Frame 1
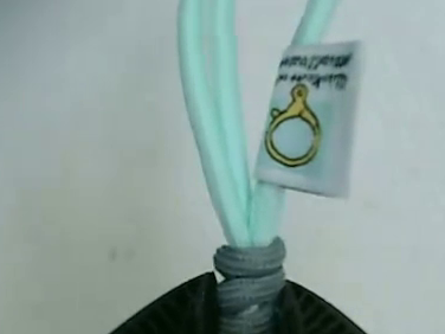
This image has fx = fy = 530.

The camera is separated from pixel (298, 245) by 0.236m.
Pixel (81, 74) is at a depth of 0.281m.
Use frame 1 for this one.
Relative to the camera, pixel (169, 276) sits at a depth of 0.255m.
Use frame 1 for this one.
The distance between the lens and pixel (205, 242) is 0.251m.
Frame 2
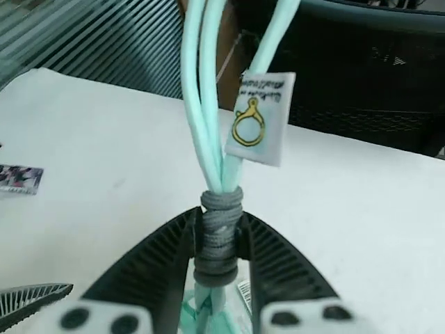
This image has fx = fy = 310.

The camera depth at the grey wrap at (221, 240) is 0.130m.
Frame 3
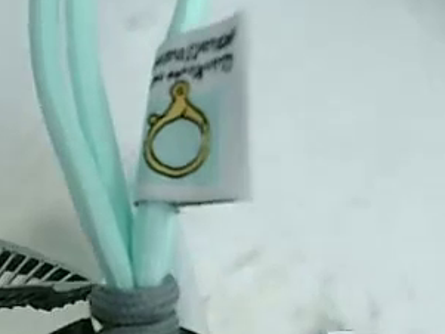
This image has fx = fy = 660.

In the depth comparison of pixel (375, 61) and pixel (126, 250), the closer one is pixel (126, 250).
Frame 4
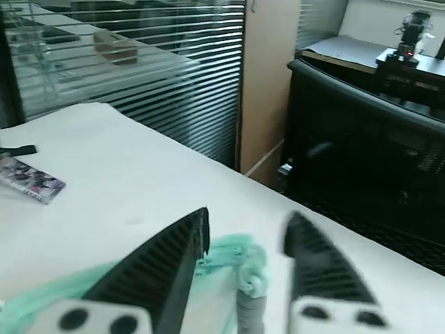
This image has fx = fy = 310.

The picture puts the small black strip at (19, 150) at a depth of 0.538m.
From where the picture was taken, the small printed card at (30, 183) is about 0.459m away.
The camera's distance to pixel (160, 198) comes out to 0.490m.
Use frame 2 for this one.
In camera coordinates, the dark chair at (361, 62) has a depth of 0.515m.
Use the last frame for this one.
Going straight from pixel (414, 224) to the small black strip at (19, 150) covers 0.707m.
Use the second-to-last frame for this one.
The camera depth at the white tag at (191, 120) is 0.123m.
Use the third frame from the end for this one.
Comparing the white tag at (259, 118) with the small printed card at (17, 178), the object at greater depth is the small printed card.
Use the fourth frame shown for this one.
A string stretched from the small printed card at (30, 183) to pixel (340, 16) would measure 1.615m.
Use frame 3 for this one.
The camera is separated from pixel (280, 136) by 0.396m.
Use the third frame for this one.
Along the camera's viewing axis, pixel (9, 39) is 0.410m out.
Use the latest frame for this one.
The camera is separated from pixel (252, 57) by 1.045m.
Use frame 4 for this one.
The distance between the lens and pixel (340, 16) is 1.589m.
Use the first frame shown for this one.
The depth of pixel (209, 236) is 0.250m.
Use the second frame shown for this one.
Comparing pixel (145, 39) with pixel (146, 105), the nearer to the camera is pixel (146, 105).
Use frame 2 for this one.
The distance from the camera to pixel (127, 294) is 0.084m.
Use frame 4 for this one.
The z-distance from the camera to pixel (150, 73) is 0.853m.
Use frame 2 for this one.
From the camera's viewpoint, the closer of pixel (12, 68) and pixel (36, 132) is pixel (36, 132).
